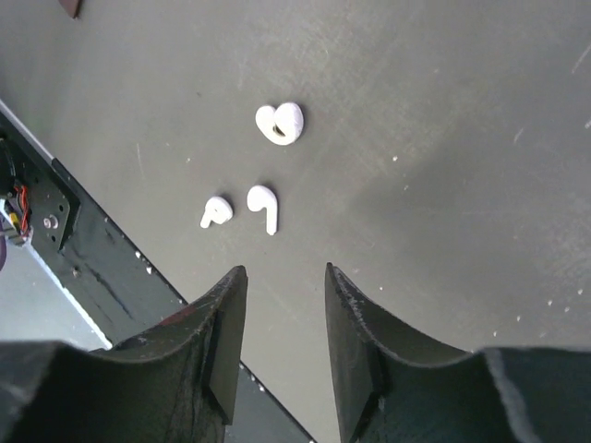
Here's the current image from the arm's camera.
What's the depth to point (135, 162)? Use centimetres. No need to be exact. approximately 28 centimetres
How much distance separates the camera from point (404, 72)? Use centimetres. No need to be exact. approximately 17 centimetres
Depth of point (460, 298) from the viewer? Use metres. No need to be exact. approximately 0.19 metres
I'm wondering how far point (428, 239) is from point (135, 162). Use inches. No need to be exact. approximately 9 inches
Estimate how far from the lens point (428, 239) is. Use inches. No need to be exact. approximately 7 inches
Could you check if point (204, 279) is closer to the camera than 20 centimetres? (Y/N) N
